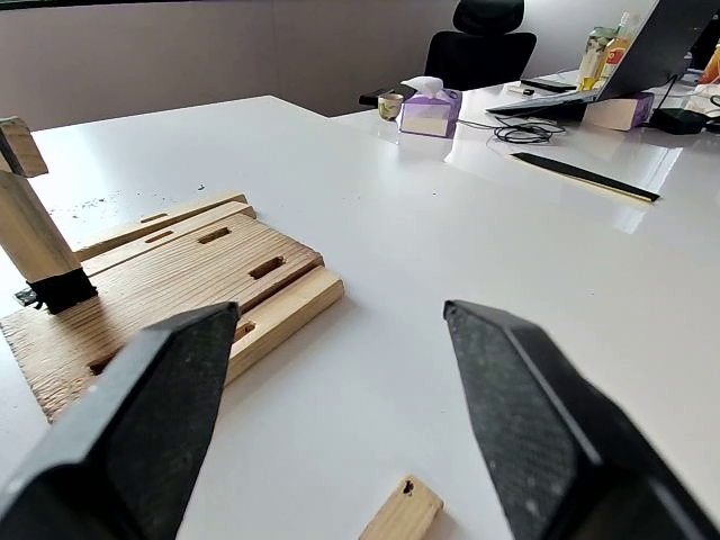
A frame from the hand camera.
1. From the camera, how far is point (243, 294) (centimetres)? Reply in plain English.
The camera sees point (243, 294) at a depth of 28.3 centimetres.
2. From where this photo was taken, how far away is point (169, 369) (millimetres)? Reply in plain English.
In camera coordinates, point (169, 369) has a depth of 69 millimetres.
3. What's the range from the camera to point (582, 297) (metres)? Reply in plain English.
Seen from the camera, point (582, 297) lies at a depth of 0.317 metres.
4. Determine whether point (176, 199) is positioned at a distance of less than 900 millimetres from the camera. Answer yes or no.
yes
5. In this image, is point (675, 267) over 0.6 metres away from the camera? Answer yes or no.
no
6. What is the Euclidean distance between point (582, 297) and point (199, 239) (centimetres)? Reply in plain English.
Measured in 3D, the distance from point (582, 297) to point (199, 239) is 37.6 centimetres.
